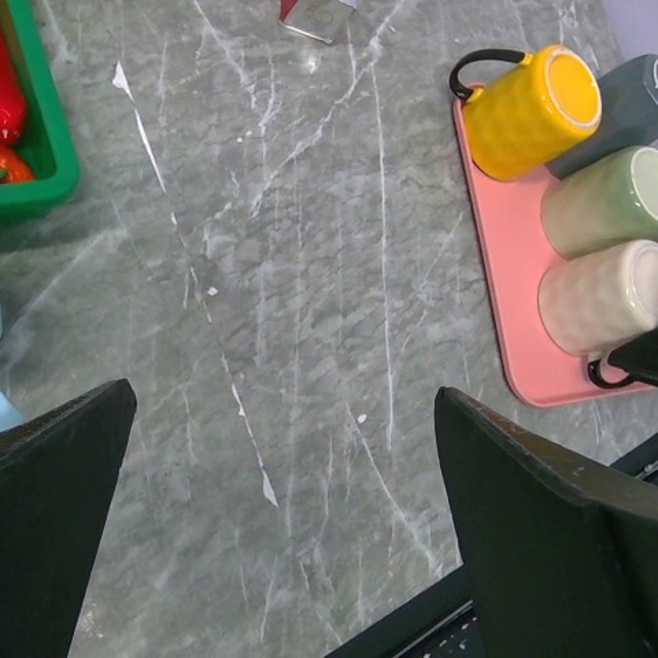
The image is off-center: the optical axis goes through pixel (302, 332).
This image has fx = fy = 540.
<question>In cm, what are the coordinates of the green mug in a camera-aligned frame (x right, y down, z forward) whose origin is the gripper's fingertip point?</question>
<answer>[27.8, -13.1, 29.8]</answer>
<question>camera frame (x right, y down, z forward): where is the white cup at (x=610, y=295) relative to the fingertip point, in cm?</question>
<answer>[25.5, -4.8, 28.1]</answer>
